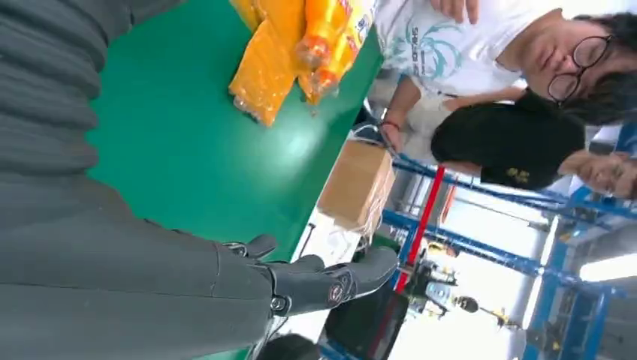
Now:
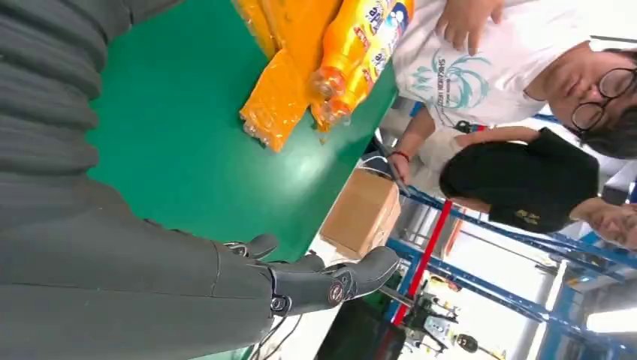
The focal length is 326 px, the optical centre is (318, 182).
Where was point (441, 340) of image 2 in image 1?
[442, 304]
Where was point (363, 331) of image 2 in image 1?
[367, 300]
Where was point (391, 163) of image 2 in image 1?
[382, 132]
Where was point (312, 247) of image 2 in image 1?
[311, 221]
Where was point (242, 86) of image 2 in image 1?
[228, 61]
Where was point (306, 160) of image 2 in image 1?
[298, 133]
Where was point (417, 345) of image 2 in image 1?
[420, 311]
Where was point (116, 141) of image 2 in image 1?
[110, 122]
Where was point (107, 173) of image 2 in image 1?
[105, 155]
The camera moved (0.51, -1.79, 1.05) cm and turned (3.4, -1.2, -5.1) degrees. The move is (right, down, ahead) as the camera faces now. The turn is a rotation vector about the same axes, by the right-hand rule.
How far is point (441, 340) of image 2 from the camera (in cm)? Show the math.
In image 1: (442, 304)
Lens distortion: small
Without the rotation = (442, 304) rotated by (-3.4, 1.2, 5.1) degrees = (441, 339)
Disparity in y = 339 − 340 = -1 px, too small to triangulate
Depth ≈ 402.7 cm
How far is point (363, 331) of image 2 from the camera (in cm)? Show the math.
In image 1: (367, 300)
Lens distortion: small
Without the rotation = (367, 300) rotated by (-3.4, 1.2, 5.1) degrees = (363, 327)
Disparity in y = 327 − 331 = -4 px, too small to triangulate
Depth ≈ 194.2 cm
